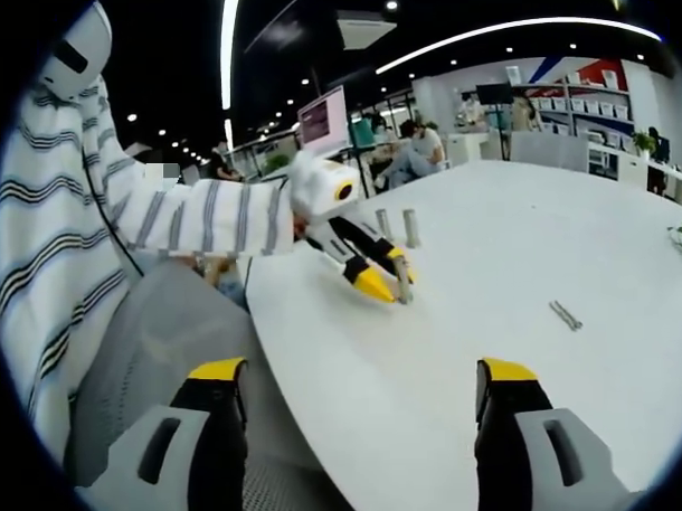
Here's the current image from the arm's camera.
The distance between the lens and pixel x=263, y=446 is 159 millimeters.
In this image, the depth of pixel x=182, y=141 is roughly 3955 millimeters.
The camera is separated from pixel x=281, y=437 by 174 millimeters.
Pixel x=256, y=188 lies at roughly 310 millimeters from the camera.
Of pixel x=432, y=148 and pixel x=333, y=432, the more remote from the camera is pixel x=432, y=148.
